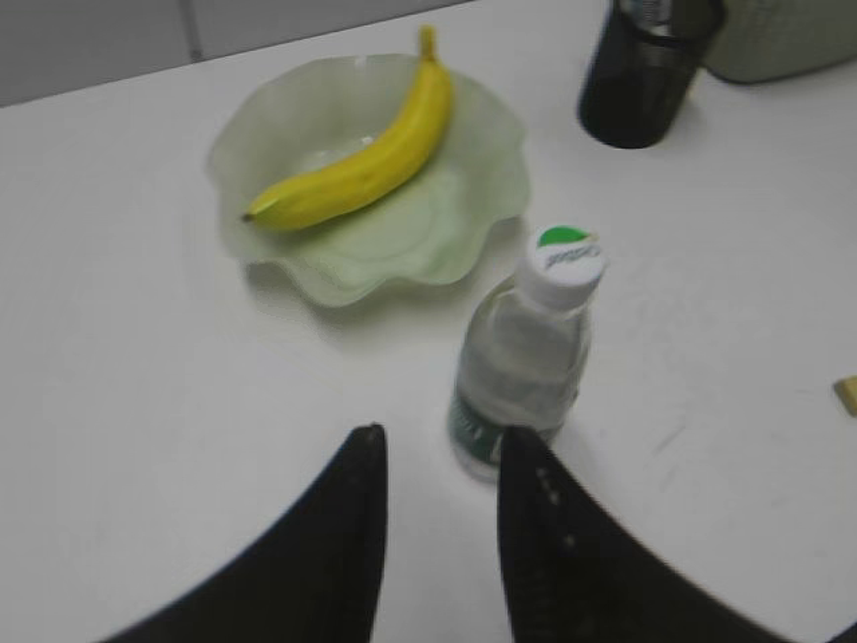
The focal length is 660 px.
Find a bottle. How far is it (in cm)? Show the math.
Location: (525, 348)
Edge pixels: (465, 337), (582, 367)
Span in the image = √((582 - 465)² + (367 - 337)²) = 121 px
True span ≈ 5.4 cm
Distance = focal length × true span / span in the image = 660 × 5.4 / 121 = 29.5 cm
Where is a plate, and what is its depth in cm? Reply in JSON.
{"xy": [311, 117], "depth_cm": 49.2}
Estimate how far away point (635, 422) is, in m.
0.392
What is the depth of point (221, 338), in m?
0.414
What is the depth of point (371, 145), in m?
0.471
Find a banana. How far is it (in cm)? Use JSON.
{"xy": [308, 200], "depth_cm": 42.9}
